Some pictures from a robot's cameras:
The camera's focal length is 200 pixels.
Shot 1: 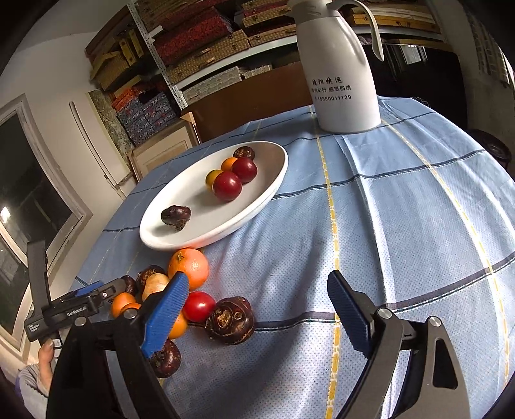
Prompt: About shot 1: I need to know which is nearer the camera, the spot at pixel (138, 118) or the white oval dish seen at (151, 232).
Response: the white oval dish seen at (151, 232)

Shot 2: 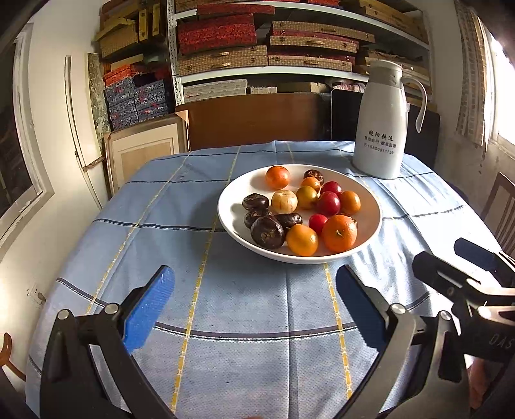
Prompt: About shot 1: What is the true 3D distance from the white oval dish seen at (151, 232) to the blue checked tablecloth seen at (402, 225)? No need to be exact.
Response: 0.33m

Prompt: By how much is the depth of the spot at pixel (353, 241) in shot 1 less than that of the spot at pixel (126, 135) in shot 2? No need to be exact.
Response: 0.88m

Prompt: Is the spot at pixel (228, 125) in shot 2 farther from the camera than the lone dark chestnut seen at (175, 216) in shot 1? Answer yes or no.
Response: yes

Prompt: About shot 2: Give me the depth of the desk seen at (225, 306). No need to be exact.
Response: 0.20m

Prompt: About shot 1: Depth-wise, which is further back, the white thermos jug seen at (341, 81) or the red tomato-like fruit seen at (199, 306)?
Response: the white thermos jug

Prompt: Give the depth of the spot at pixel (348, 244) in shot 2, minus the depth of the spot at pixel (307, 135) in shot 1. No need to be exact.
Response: -0.16m

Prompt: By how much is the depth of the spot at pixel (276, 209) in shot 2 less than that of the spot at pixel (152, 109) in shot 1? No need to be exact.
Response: 0.85m

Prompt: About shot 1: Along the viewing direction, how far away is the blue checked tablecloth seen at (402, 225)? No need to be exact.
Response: 0.15m

